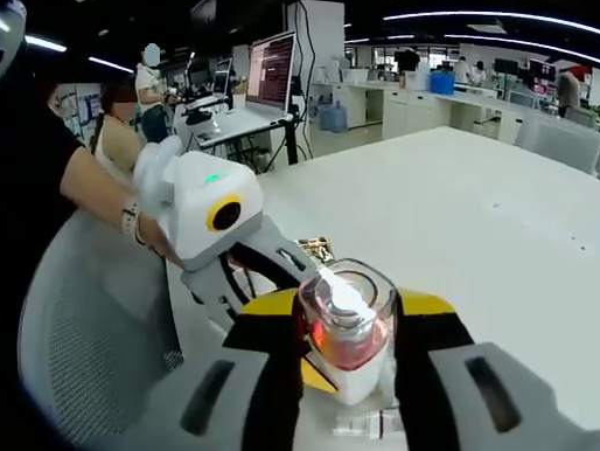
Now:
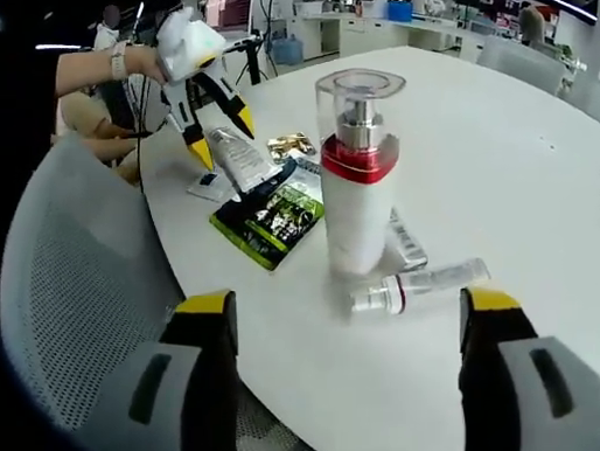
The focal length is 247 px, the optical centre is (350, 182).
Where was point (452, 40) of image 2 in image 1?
[492, 112]
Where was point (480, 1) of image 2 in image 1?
[518, 67]
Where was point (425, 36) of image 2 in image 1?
[466, 108]
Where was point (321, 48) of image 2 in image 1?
[366, 116]
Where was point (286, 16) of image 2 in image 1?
[332, 82]
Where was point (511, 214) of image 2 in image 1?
[524, 340]
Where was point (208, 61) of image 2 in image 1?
moved
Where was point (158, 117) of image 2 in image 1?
hidden
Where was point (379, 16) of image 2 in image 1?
[422, 88]
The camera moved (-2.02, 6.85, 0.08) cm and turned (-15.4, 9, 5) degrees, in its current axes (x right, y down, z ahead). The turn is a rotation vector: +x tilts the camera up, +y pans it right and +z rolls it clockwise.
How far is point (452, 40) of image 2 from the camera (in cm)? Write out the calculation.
In image 1: (492, 112)
Lens distortion: too large to triangulate
Estimated depth: about 374.1 cm
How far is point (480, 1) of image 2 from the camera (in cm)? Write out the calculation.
In image 1: (518, 67)
Lens distortion: too large to triangulate
Estimated depth: about 327.7 cm
